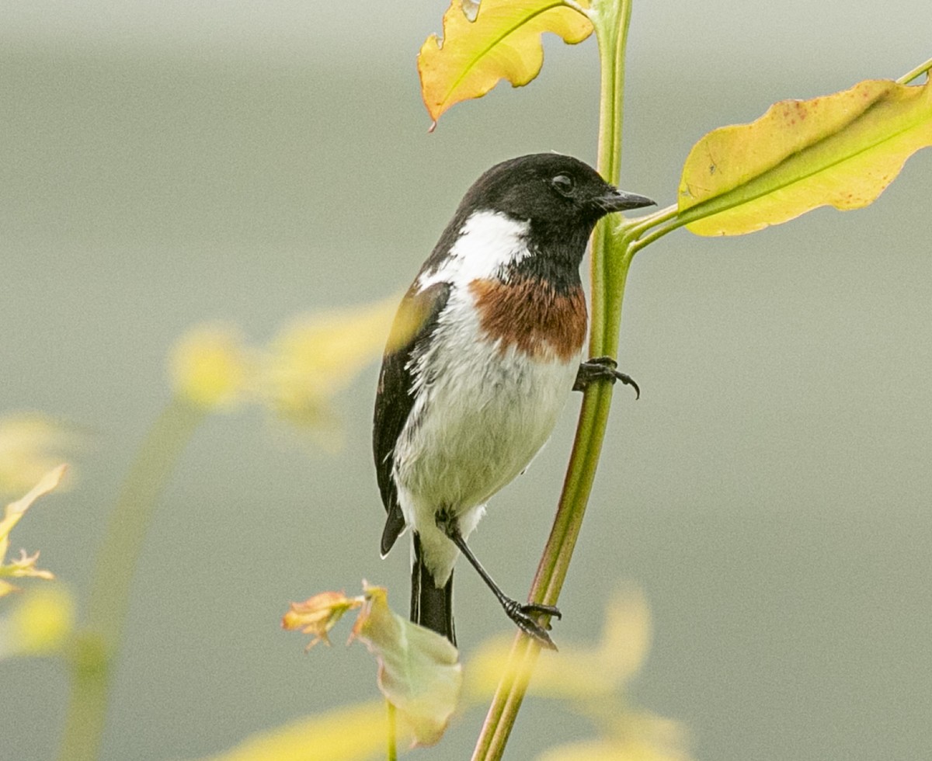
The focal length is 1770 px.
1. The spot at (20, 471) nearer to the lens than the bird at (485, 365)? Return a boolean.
True
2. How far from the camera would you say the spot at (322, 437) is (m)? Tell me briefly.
The estimated depth of the spot at (322, 437) from the camera is 0.212 m.
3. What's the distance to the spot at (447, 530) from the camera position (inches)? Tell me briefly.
From the lens, the spot at (447, 530) is about 16.9 in away.
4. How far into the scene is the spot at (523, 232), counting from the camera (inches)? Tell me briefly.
The spot at (523, 232) is at a depth of 16.3 in.
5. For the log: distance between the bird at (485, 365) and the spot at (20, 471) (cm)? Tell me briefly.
The real-world distance between the bird at (485, 365) and the spot at (20, 471) is approximately 19.2 cm.
